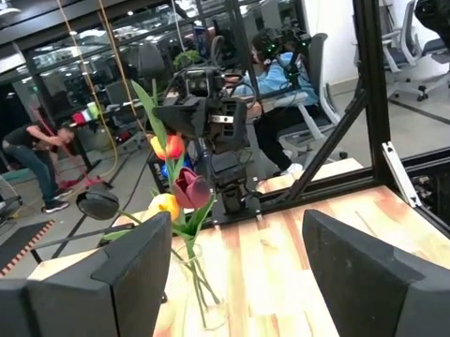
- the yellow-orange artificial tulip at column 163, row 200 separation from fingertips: 21 cm
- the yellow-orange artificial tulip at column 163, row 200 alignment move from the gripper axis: left by 6 cm, down by 8 cm
